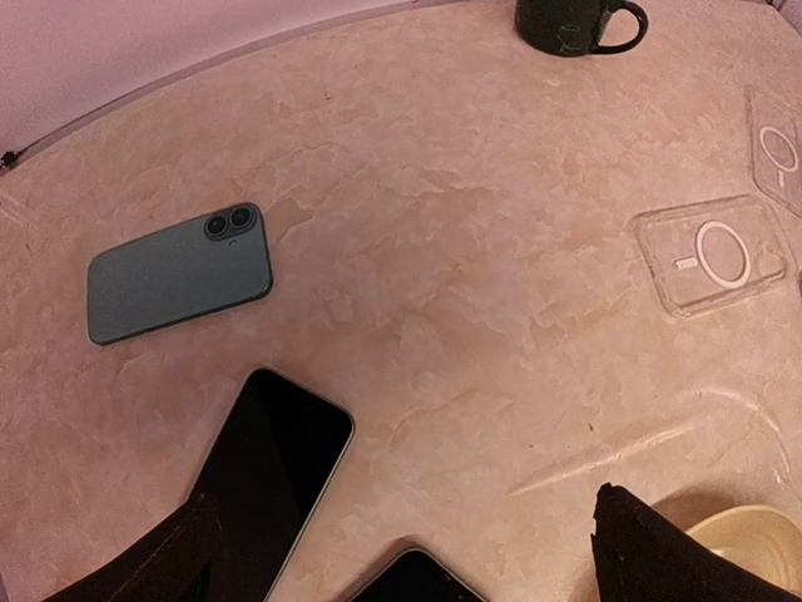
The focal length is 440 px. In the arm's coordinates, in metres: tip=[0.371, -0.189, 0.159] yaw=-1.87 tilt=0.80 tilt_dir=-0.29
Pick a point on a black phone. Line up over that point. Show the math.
Black phone: at (416, 577)
Going straight down, the gripper lands at: (412, 481)
Gap right in the image ≈ 0.001 m
Gap up in the image ≈ -0.056 m
Image right, in the arm's axes = (cos(yaw), sin(yaw)) = (cos(-1.87), sin(-1.87)) = (-0.295, -0.956)
Image up, in the arm's axes = (-sin(yaw), cos(yaw)) = (0.956, -0.295)
Move = gap right * image right + gap up * image up = 0.001 * (-0.295, -0.956) + (-0.056) * (0.956, -0.295) = (-0.054, 0.016) m
Goal = tip + move = (0.371, -0.189) + (-0.054, 0.016) = (0.317, -0.173) m
Distance to move = sqrt((-0.054)^2 + 0.016^2) = 0.056 m
Lined up before the move (within 0.02 m)? 0.056 >= 0.02, so no
